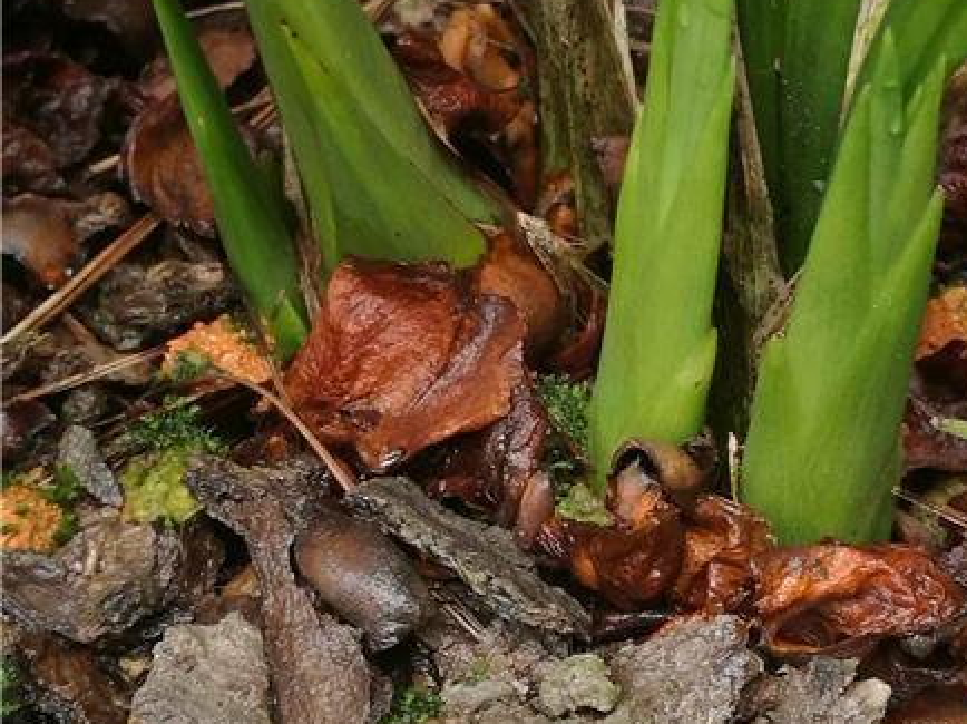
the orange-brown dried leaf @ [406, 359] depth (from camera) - 17 in.
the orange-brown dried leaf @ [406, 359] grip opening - 1 in.
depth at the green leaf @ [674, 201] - 15 in.
